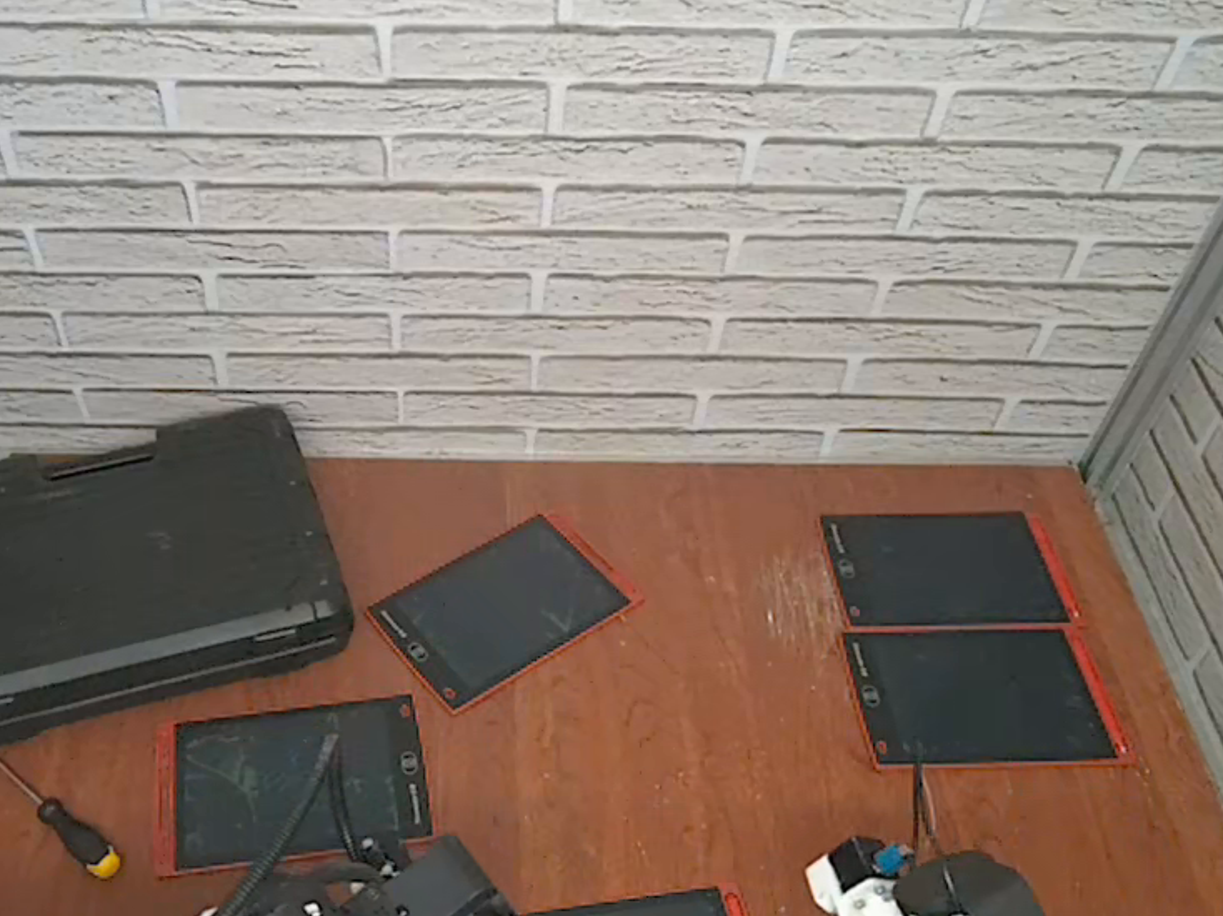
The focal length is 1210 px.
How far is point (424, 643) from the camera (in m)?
1.084
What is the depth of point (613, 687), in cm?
107.0
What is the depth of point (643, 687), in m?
1.071
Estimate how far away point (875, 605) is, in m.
1.122
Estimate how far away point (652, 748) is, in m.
1.027
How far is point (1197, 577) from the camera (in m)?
1.119
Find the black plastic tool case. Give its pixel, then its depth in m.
(180, 565), 1.057 m
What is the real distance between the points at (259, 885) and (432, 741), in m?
0.450
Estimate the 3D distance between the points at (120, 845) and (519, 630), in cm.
38.7
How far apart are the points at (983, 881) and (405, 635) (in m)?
0.574
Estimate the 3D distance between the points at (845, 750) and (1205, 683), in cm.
37.1
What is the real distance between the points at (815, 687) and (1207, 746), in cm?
36.9
